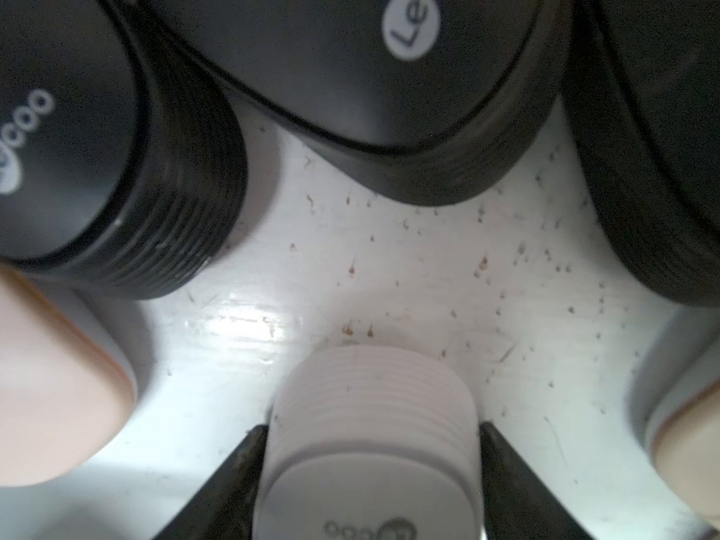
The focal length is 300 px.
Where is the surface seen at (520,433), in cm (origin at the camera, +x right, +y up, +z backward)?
(5.1, -4.8, -9.3)

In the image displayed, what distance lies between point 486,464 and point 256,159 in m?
0.100

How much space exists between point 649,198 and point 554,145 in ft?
0.085

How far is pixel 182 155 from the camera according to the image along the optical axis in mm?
62

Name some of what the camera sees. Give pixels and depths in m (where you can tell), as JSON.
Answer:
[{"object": "pink mouse", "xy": [13, 374], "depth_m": 0.076}, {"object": "white mouse", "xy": [371, 477]}]

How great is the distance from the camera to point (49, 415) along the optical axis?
0.081 meters

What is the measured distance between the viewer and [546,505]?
62 mm

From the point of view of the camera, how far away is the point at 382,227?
8.5 centimetres

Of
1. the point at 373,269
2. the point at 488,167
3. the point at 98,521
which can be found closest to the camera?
the point at 488,167

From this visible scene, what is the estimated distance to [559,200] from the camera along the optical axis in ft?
0.264

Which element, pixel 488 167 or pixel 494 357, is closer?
pixel 488 167

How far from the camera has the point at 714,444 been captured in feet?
0.246

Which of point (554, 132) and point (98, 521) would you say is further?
point (98, 521)

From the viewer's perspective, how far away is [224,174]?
0.070m

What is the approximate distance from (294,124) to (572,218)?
7.6cm

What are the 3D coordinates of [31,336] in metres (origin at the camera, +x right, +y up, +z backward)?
(-0.079, -0.015, -0.076)

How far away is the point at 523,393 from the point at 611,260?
44 mm

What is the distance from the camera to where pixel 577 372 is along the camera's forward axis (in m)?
0.089
